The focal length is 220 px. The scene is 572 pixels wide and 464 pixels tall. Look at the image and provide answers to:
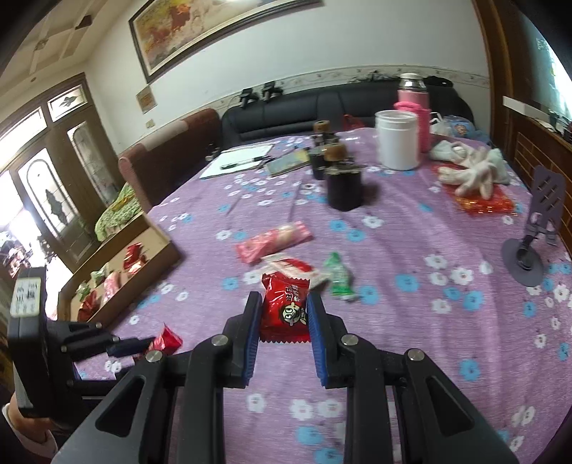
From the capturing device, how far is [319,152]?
1.246 feet

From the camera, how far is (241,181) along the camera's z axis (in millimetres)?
504

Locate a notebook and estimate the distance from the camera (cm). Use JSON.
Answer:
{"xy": [239, 160], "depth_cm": 61.0}

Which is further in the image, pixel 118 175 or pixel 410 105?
pixel 118 175

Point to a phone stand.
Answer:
(525, 259)

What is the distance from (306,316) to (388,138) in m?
0.367

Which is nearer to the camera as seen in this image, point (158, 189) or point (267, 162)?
point (267, 162)

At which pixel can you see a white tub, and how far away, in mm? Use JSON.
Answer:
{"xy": [396, 139], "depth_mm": 328}

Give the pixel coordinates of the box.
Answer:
(157,250)

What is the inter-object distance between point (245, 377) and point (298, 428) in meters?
0.124

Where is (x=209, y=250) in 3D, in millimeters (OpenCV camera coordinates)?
(-119, 15, 333)

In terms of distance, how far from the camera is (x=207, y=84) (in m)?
1.529

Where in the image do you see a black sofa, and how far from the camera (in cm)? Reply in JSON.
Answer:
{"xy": [321, 107], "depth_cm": 122.2}

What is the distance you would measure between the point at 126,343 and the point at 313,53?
1798 millimetres

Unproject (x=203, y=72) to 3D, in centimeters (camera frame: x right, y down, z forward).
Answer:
(-73.3, -151.3, 144.5)

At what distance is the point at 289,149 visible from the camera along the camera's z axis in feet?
1.904

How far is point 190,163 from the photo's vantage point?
1.515 meters

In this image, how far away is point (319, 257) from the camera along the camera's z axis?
0.265m

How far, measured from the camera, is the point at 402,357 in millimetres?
66

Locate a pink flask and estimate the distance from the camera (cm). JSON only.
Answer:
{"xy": [414, 107], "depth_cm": 33.4}

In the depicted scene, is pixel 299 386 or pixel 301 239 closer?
pixel 299 386

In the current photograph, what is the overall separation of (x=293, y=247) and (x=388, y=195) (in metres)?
0.166

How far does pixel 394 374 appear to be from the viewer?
60 millimetres
